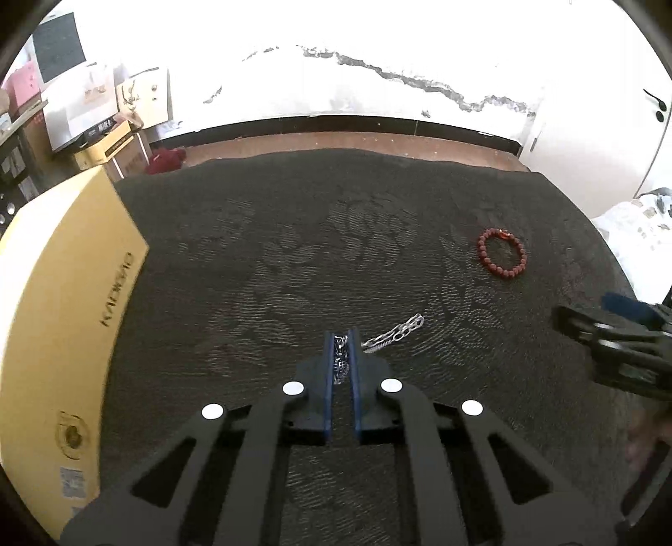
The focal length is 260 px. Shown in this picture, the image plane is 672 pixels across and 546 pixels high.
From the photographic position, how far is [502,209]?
26.9 centimetres

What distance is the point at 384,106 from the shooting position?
121.1 cm

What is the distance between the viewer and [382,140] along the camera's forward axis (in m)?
1.28

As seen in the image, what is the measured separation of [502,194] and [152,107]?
1.57 m

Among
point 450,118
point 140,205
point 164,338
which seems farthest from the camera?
point 450,118

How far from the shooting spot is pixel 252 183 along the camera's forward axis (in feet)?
0.92

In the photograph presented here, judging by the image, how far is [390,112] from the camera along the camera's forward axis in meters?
1.24

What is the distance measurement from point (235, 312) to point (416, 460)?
0.17 meters

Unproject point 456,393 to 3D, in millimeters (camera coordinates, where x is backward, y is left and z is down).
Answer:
(-149, -82, 83)

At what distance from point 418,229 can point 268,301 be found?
15.3 centimetres

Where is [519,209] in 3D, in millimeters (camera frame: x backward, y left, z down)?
(-274, -244, -85)

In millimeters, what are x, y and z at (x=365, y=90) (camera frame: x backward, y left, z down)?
(-1133, -159, -985)

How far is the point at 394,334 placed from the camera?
0.18 metres

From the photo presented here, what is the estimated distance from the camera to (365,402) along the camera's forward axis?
7.5 centimetres

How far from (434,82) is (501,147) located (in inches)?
26.69

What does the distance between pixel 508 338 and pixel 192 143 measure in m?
1.72

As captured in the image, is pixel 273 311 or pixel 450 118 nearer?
pixel 273 311

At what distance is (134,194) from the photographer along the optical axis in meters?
0.28

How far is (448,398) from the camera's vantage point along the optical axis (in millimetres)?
148

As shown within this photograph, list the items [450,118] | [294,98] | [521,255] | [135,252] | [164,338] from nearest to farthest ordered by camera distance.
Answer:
[164,338], [135,252], [521,255], [294,98], [450,118]

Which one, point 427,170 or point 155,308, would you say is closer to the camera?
point 155,308

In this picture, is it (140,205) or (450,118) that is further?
(450,118)

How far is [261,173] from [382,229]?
0.547 ft
